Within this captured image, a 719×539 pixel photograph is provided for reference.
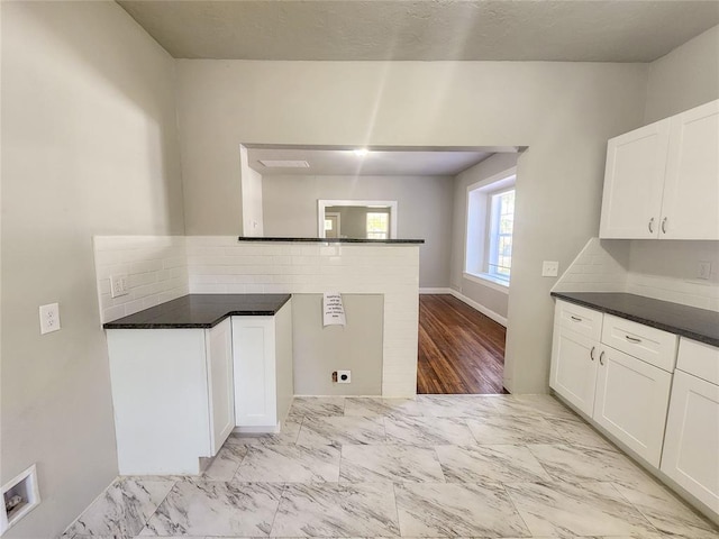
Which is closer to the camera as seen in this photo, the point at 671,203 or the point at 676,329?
the point at 676,329

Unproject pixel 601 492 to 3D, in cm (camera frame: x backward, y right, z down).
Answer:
(-157, 128, 118)

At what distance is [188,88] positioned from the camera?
84.7 inches

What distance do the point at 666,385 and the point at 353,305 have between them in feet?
6.11

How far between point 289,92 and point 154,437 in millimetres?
2359

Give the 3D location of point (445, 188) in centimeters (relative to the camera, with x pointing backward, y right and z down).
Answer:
(-625, 181, -171)

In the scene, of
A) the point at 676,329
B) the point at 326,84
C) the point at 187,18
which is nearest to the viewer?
the point at 676,329

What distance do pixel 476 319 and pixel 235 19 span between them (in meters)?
4.49

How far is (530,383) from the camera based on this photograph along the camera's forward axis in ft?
8.16

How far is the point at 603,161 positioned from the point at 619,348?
4.67 feet

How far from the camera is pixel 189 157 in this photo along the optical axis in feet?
7.27

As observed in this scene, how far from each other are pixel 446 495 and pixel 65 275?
2.10m

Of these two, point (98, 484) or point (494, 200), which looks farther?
point (494, 200)

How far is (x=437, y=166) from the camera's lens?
207 inches

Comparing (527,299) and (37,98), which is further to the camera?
(527,299)

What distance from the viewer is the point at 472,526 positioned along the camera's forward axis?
4.52ft

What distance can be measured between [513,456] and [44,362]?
8.02 ft

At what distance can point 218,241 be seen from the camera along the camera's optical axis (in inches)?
90.2

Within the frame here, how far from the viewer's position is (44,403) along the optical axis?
1.24 metres

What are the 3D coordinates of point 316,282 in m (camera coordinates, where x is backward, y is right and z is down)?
(-2.36, -0.34, 0.10)

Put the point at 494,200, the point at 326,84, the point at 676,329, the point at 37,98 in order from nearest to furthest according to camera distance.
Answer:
the point at 37,98 → the point at 676,329 → the point at 326,84 → the point at 494,200

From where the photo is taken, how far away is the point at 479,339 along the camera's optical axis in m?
3.79

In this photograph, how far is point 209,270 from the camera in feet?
7.55
